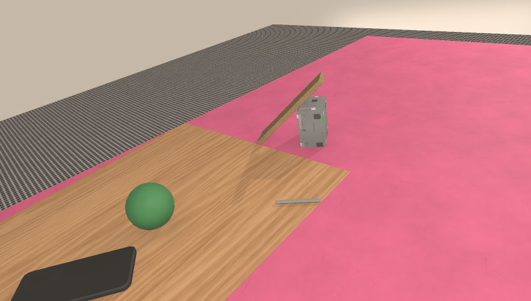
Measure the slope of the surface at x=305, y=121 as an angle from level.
90°

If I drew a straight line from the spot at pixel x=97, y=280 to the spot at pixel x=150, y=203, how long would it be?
11 centimetres

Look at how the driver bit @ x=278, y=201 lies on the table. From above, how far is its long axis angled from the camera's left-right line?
7°

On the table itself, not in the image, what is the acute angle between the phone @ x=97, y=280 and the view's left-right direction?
12°

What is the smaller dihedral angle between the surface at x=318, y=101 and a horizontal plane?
0°

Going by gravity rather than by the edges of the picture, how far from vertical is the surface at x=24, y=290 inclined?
90°

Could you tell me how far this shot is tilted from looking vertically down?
60°

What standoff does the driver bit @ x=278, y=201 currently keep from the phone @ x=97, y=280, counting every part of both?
20 centimetres

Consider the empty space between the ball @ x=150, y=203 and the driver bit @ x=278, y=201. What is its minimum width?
14 centimetres

